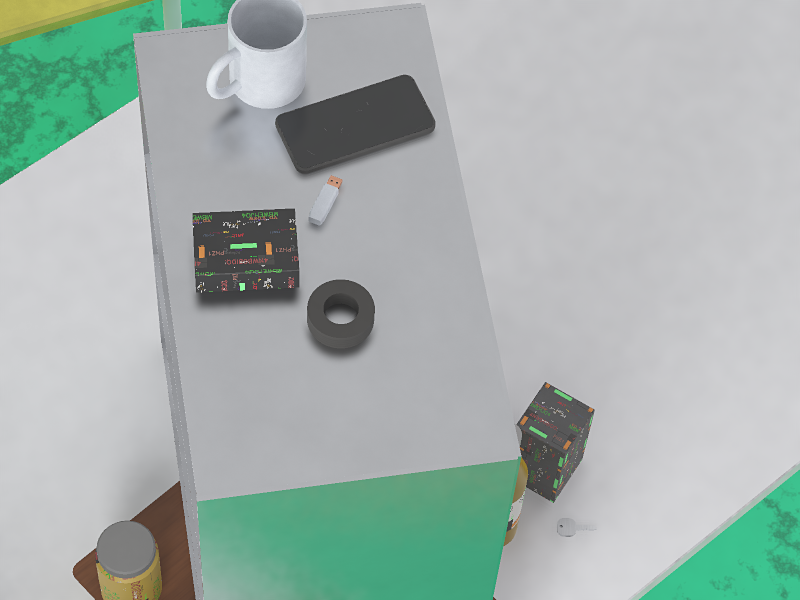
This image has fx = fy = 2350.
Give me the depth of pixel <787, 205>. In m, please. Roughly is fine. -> around 2.9 m
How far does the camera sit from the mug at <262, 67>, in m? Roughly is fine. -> around 2.2 m
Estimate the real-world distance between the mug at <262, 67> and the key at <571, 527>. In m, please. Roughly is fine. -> around 0.8 m
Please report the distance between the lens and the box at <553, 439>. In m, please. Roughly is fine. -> around 2.6 m
